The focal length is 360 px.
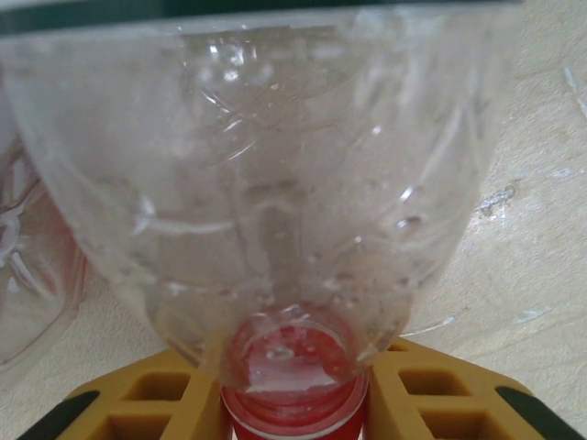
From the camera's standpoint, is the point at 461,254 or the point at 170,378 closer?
the point at 170,378

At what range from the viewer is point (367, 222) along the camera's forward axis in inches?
3.42

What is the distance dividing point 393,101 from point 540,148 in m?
0.042

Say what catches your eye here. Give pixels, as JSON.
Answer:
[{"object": "clear bottle", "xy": [276, 183]}]

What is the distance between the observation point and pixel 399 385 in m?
0.065

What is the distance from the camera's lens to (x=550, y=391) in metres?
0.113

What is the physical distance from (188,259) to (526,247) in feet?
0.298

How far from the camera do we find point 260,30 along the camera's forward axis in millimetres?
79

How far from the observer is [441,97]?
8.6 cm

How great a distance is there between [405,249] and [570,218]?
47mm

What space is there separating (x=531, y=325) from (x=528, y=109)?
2.49 inches

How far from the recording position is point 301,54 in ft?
0.261

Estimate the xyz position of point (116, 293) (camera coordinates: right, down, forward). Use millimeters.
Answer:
(-46, 20, 95)

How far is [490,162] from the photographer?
91 mm

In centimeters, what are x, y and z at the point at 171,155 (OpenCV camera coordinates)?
(-2.7, -1.4, 8.1)

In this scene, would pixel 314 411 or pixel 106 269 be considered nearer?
pixel 314 411

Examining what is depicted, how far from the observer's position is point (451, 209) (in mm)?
94
